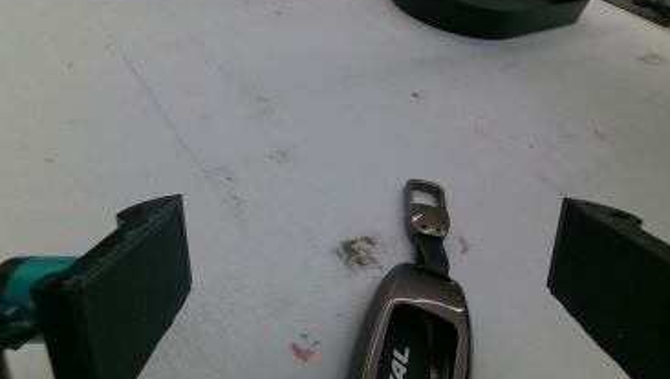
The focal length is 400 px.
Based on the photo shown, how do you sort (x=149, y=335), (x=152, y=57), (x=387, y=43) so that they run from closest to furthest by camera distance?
(x=149, y=335), (x=152, y=57), (x=387, y=43)

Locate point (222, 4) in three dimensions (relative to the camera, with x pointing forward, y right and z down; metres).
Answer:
(0.354, -0.101, -0.165)

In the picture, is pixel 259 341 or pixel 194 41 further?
pixel 194 41

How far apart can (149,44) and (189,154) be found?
0.124 meters

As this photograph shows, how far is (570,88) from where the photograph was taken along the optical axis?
14.32 inches

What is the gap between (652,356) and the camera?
0.231ft

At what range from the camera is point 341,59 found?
1.051 feet

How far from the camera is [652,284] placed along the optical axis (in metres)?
0.071

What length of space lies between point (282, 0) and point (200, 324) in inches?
13.13

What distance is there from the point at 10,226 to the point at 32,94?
0.100 metres

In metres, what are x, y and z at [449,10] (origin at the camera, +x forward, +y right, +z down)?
(0.387, 0.111, -0.174)

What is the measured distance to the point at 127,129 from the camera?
0.710ft

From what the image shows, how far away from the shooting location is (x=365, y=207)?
0.683 ft

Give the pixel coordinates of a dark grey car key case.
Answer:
(412, 348)

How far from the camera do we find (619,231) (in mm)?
79

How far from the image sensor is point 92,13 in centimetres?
30.1

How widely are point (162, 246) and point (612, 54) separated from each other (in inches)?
21.17

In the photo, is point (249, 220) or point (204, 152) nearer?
point (249, 220)
